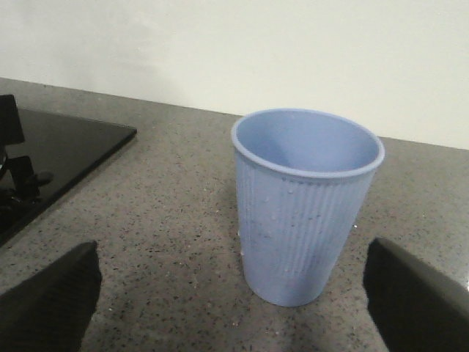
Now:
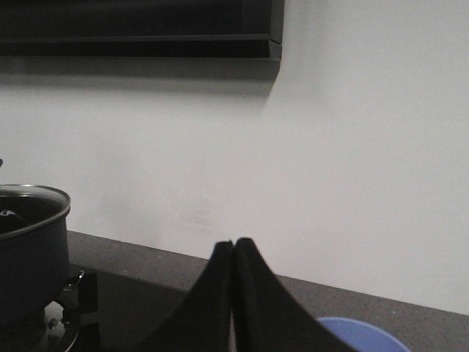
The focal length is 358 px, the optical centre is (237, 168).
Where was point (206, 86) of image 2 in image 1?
out of view
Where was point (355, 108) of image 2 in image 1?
out of view
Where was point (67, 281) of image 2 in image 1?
out of view
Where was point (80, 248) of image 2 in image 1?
[5, 93]
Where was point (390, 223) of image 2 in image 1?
[353, 43]
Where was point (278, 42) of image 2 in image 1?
out of view
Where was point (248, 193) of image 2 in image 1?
[195, 17]
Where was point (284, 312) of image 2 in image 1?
on the gripper
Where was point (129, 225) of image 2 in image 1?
[59, 65]
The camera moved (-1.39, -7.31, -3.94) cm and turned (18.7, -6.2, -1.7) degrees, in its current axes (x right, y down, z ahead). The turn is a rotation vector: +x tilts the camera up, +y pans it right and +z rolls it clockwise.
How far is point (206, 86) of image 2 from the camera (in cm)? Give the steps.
In image 1: out of view, so can't triangulate
Depth: about 52.7 cm
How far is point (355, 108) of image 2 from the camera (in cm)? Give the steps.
In image 1: out of view, so can't triangulate
Depth: about 46.1 cm
